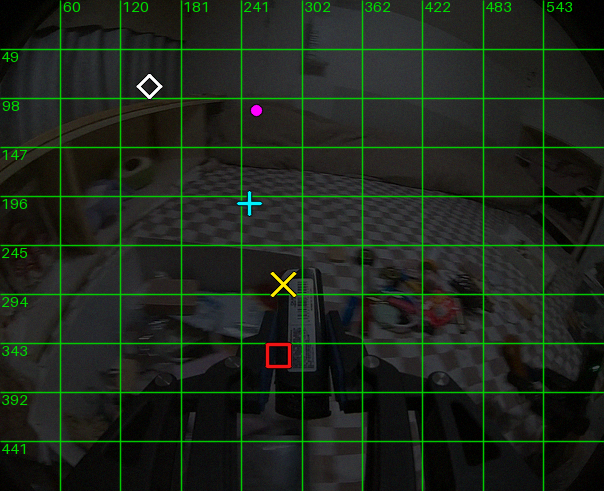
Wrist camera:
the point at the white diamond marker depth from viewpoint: 0.706 m
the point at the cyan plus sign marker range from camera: 0.656 m
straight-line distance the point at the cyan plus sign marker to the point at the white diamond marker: 0.822 m
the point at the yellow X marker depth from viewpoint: 0.125 m
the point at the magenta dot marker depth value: 0.883 m
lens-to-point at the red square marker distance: 0.098 m
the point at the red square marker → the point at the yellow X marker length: 0.040 m
